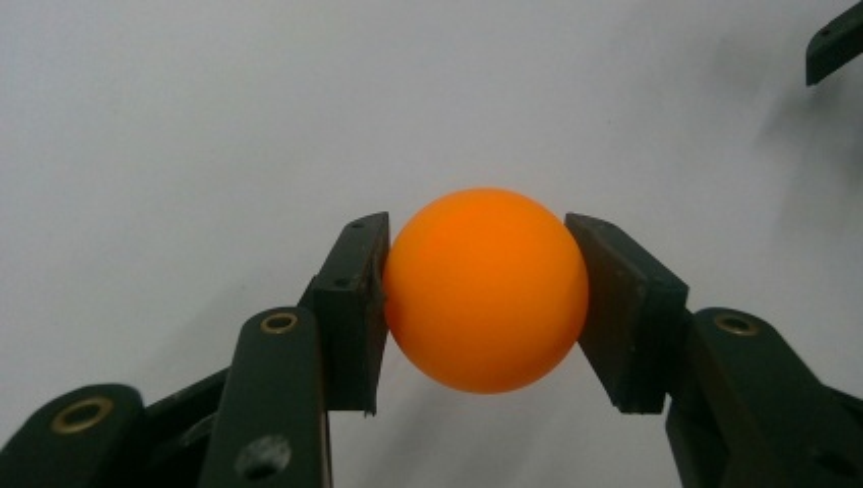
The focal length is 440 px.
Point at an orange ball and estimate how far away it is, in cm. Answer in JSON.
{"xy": [483, 271], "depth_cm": 8.1}
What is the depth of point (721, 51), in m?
0.238
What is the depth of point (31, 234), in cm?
16.0
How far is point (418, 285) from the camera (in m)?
0.084
